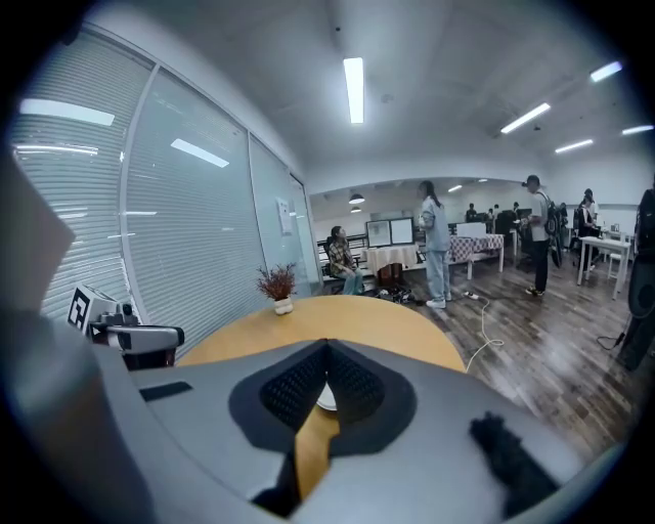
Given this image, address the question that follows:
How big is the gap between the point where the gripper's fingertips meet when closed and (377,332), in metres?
0.468

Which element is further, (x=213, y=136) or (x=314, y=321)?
(x=213, y=136)

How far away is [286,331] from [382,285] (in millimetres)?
2586

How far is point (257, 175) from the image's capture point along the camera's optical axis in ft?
4.499

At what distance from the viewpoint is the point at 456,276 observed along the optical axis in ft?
7.981

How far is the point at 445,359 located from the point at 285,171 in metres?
2.627

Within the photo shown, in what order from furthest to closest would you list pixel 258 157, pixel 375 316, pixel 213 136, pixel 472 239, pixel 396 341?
pixel 472 239, pixel 258 157, pixel 213 136, pixel 375 316, pixel 396 341

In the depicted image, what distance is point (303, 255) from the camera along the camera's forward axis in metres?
2.453

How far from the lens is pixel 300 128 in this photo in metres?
2.393

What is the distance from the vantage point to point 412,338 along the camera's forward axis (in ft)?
1.396

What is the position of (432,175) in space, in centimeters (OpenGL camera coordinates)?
(229.3, 194.4, -278.8)

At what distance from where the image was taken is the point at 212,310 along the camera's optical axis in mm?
760

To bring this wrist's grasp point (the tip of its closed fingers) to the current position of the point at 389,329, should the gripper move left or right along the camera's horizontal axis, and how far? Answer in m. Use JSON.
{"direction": "right", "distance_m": 0.219}

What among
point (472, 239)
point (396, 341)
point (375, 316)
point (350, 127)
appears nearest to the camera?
point (396, 341)

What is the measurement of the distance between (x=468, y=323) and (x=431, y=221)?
119.5 cm

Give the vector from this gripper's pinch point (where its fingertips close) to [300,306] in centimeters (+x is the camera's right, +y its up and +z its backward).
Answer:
(-14.9, -18.5, -71.0)

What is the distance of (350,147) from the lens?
2.913 metres

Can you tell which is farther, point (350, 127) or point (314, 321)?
point (350, 127)

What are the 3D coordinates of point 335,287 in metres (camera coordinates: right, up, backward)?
(0.127, -0.504, -3.181)

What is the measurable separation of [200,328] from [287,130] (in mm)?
3144

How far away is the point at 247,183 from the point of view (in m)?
1.218

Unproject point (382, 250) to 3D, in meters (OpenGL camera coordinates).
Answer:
(0.813, 0.194, -2.285)

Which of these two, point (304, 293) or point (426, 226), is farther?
point (304, 293)

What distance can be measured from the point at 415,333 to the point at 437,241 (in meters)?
1.549

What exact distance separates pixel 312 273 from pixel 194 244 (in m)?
2.150

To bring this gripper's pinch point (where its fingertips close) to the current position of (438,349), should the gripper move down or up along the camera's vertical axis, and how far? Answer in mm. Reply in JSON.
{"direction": "down", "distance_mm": 192}

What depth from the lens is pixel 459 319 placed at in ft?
4.437
